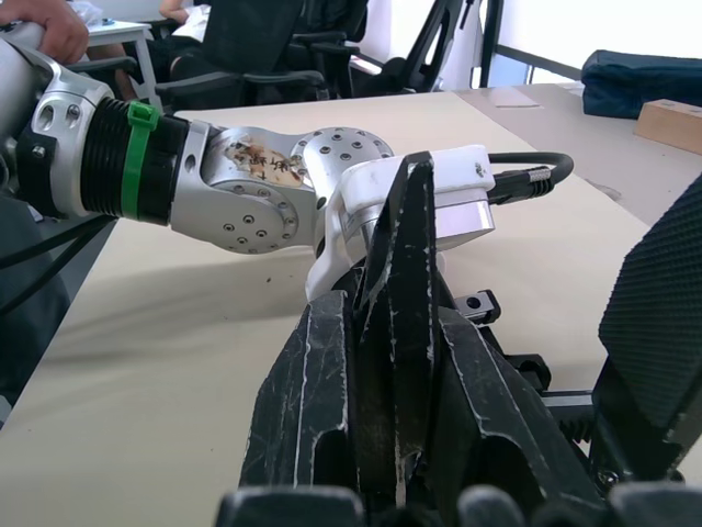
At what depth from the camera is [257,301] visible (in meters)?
0.254

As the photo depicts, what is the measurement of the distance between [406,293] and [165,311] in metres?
0.218

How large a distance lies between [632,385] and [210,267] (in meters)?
0.248

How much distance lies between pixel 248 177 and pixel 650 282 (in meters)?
0.172

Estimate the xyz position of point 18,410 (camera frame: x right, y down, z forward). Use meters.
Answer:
(-0.154, 0.066, 0.195)

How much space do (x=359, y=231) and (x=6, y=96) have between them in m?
0.163

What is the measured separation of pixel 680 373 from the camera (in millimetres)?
75

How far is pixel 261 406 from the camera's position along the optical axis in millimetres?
62

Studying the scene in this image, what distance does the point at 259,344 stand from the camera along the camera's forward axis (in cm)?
22.7

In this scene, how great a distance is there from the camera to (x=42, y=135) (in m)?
0.181

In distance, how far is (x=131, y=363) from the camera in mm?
217

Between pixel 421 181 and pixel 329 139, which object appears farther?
pixel 329 139

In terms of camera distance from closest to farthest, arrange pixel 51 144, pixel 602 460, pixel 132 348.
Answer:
pixel 602 460
pixel 51 144
pixel 132 348

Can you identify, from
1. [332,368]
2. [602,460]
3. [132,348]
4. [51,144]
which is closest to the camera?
[332,368]

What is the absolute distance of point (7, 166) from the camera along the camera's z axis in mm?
183

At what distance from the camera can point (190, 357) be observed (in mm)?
220

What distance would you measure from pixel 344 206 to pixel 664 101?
0.497 meters

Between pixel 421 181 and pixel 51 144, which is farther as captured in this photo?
pixel 51 144

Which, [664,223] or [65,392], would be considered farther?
[65,392]

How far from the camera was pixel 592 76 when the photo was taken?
0.531 meters

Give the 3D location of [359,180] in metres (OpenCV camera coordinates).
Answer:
(0.001, -0.026, 0.135)

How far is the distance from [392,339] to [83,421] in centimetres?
18.5

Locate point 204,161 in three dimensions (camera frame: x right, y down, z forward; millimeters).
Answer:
(-73, -50, 209)
